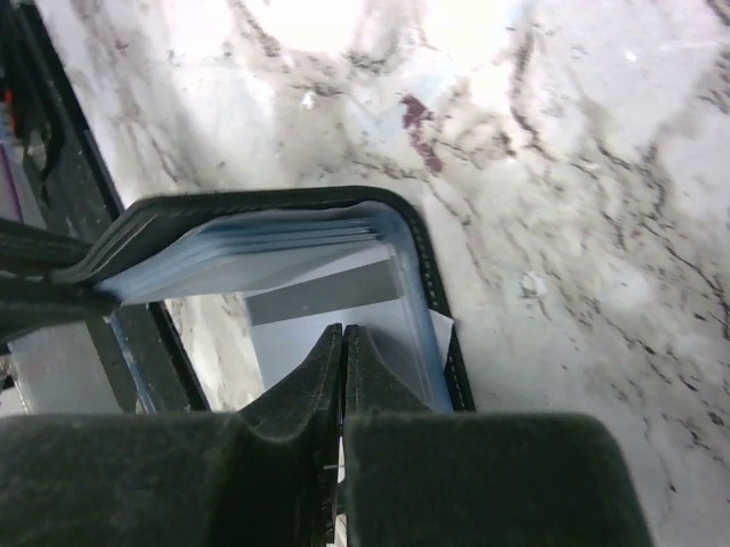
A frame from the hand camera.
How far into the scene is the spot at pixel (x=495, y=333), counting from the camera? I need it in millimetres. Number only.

132

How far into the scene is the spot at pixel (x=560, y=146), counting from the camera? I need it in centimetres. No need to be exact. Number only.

11

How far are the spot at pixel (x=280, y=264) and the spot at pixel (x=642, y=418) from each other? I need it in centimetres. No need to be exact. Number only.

11

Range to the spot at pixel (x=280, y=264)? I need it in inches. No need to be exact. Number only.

5

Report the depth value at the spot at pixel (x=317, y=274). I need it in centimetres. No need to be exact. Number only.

17

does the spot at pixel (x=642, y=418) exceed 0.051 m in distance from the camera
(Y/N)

Y.

